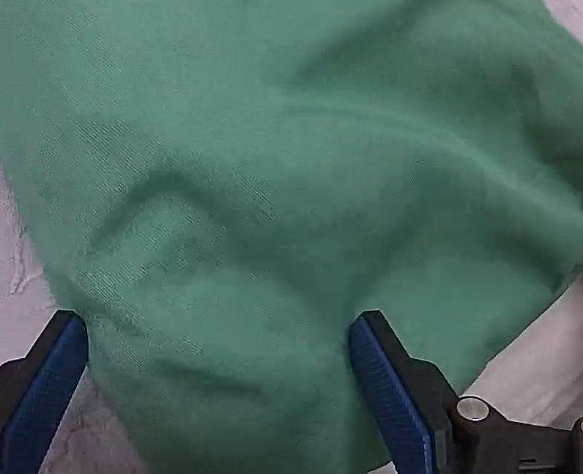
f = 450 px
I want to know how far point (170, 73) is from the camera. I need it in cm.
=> 12.6
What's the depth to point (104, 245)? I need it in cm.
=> 11.8
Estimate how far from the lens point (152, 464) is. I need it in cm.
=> 13.3
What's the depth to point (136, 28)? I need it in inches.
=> 4.9
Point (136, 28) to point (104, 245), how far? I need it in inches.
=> 2.7
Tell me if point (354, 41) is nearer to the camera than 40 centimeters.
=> yes
